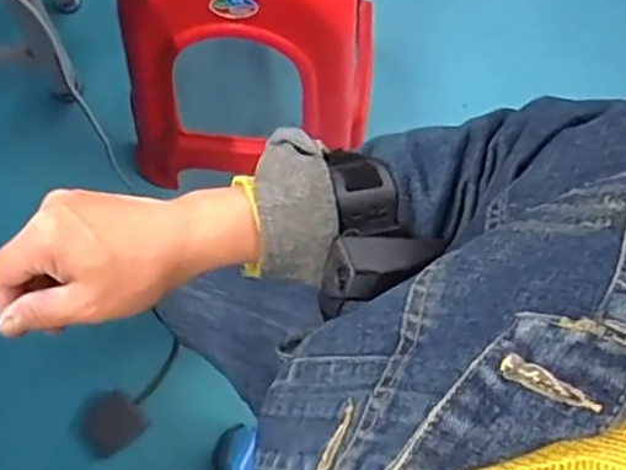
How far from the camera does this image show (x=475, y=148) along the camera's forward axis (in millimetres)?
383

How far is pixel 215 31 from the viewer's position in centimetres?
89.8

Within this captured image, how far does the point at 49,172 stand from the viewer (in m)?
1.483

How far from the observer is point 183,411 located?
1116mm

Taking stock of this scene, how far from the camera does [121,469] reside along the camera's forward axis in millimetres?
1092

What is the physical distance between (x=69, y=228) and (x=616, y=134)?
0.778ft

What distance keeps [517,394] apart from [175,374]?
3.238 feet

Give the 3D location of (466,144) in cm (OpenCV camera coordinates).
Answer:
(8.3, -4.9, 38.2)

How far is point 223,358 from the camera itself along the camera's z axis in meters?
0.648

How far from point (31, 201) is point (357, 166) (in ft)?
4.249

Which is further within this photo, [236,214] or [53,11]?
[53,11]

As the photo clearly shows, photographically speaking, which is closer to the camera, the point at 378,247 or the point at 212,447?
the point at 378,247

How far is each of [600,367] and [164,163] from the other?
107.6cm

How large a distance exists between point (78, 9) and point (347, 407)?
136.6 centimetres

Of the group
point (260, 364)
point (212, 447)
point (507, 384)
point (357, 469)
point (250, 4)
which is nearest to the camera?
point (507, 384)

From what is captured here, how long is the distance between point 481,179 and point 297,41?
0.581 metres

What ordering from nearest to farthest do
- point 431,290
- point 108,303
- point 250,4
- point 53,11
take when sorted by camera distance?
point 431,290
point 108,303
point 250,4
point 53,11

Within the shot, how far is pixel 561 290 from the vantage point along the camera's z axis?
23.0cm

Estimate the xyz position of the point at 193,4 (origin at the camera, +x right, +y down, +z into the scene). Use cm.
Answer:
(-15.1, -29.1, 85.8)

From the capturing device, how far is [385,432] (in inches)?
9.67

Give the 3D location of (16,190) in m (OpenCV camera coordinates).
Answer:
(-0.657, -0.100, 1.473)

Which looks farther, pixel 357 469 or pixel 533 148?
pixel 533 148

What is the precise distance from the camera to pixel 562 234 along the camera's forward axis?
24.7cm
